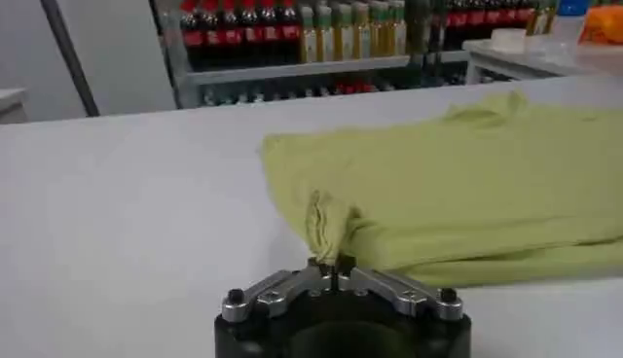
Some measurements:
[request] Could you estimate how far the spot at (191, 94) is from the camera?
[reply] Somewhere near 1.32 m.
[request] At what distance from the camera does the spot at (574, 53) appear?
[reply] Estimated at 0.90 m.
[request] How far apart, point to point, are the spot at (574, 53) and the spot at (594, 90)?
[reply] The distance is about 0.45 m.
